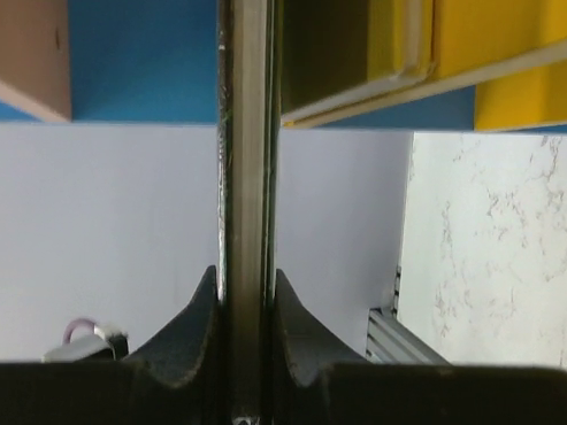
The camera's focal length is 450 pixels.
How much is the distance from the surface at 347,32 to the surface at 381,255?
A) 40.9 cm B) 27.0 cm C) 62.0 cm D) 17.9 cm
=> C
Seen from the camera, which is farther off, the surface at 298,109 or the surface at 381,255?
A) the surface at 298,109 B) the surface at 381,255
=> B
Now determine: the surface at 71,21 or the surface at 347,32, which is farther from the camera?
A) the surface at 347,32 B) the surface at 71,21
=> B
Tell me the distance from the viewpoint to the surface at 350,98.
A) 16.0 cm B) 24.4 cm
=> A
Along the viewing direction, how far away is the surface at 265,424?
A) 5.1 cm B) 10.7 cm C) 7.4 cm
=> B
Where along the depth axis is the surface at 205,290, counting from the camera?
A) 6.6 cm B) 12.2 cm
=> B
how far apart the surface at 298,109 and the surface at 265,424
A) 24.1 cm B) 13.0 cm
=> B
